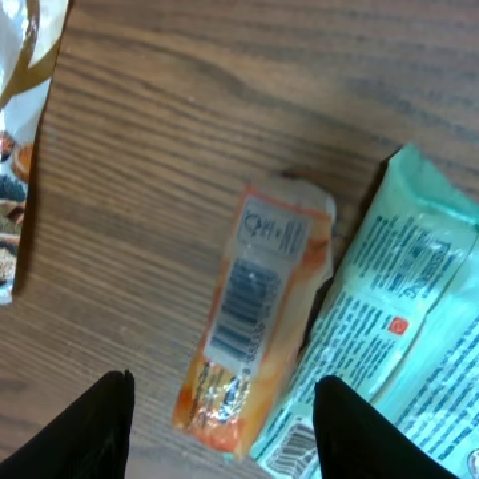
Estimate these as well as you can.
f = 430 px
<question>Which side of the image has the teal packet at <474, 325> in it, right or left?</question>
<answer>right</answer>
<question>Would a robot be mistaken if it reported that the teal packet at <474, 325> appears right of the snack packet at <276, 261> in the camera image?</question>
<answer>no</answer>
